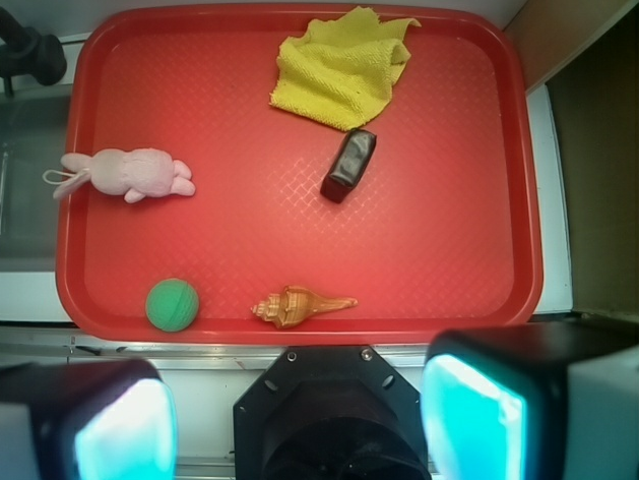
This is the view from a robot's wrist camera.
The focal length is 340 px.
Report the depth value at the shell at pixel (298,305). 10.0 in.
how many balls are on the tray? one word one
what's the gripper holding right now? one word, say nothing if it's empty nothing
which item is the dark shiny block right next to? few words the yellow cloth
Depth reading at the red tray at pixel (298,250)? 11.1 in.
